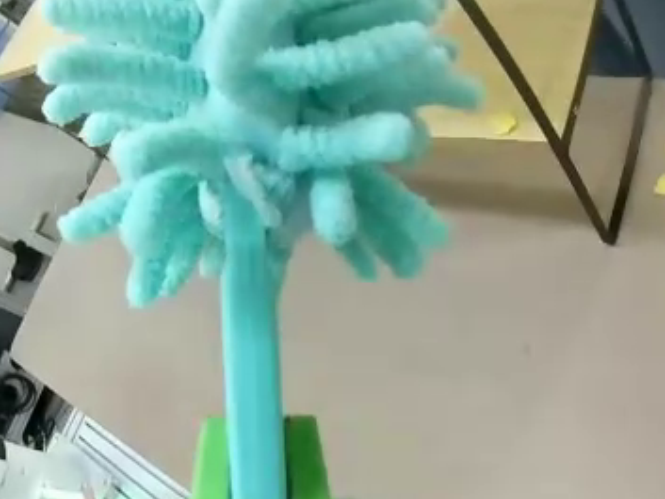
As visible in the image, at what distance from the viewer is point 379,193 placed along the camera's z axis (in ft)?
0.382

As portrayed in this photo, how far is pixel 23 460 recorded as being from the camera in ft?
3.353

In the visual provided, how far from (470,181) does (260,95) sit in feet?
2.177

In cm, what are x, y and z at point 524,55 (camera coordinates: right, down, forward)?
(16.5, -16.4, 55.1)

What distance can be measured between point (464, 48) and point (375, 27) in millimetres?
527

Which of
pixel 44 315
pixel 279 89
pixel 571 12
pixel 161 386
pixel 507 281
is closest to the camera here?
pixel 279 89

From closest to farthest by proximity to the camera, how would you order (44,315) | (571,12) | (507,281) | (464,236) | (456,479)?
(571,12) < (456,479) < (507,281) < (464,236) < (44,315)

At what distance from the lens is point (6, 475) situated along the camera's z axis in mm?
979

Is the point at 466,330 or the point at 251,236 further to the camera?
the point at 466,330

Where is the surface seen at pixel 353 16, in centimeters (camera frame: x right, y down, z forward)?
(0.4, -3.7, 10.5)

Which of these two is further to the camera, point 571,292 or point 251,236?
point 571,292

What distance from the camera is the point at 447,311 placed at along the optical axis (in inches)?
26.92

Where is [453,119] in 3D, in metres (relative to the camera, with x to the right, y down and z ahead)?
(0.103, -0.109, 0.565)

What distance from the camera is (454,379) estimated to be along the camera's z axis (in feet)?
2.110

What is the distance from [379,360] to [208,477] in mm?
600

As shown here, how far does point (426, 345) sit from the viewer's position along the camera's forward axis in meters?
0.681

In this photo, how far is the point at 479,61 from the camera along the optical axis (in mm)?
579

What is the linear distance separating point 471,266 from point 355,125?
0.608m

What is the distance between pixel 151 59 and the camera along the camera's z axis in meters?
0.104

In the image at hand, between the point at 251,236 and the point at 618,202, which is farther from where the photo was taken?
the point at 618,202

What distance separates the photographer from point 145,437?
86.2 centimetres
